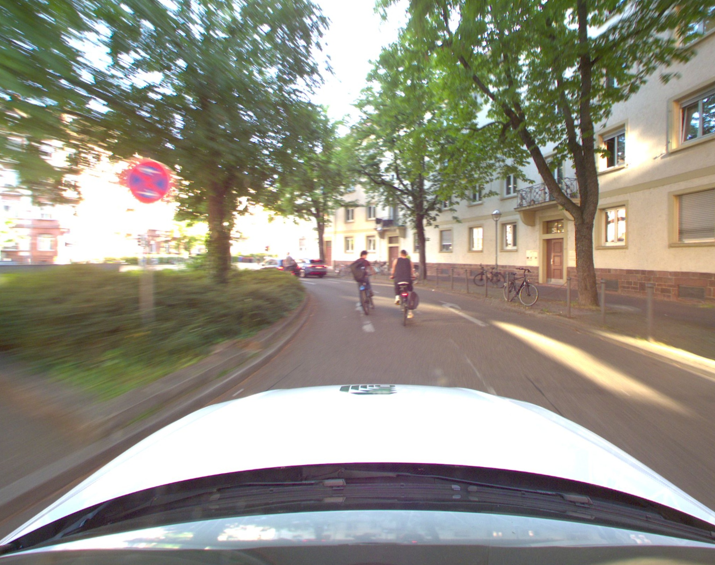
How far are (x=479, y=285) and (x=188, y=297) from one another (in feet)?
47.7

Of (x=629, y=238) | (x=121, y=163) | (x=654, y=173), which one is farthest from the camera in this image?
(x=629, y=238)

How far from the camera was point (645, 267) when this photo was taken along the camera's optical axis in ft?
38.4

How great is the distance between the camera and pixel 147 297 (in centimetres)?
512

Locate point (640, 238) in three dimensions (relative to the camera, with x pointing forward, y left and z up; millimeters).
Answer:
(11800, -10086, 1543)

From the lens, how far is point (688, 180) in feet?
33.0

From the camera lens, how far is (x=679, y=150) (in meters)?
10.2

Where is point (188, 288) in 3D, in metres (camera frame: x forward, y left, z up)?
(6.27, 3.07, -0.09)

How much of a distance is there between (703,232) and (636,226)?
2179mm

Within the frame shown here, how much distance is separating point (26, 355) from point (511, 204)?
2006 cm

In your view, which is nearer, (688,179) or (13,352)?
(13,352)

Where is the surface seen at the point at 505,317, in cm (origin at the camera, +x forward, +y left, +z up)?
(875, -380, -87)

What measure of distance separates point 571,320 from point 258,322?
711cm

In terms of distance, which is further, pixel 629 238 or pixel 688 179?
pixel 629 238

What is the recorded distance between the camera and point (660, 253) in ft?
36.4

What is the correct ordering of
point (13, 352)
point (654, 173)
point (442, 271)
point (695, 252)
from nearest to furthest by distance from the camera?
1. point (13, 352)
2. point (695, 252)
3. point (654, 173)
4. point (442, 271)

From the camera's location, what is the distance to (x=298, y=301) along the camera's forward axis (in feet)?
31.0

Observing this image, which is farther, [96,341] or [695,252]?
[695,252]

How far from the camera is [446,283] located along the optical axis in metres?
18.7

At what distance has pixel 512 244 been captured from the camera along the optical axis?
19.2 meters

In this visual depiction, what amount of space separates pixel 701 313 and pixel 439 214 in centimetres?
1777

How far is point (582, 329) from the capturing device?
7239 millimetres

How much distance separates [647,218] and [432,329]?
33.0 feet
